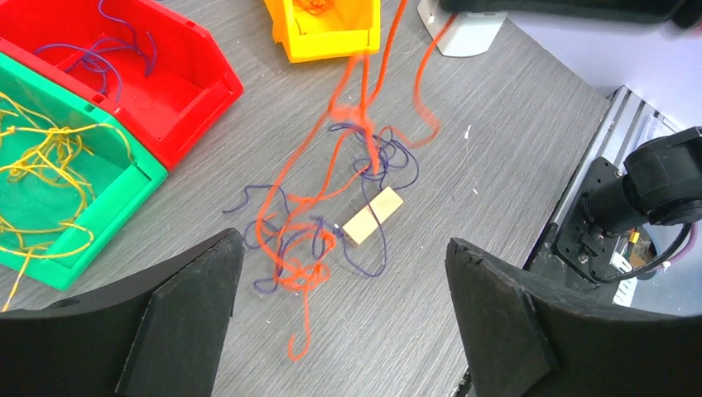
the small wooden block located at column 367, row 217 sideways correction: 0.021 m to the right
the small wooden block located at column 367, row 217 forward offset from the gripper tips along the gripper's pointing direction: 0.144 m
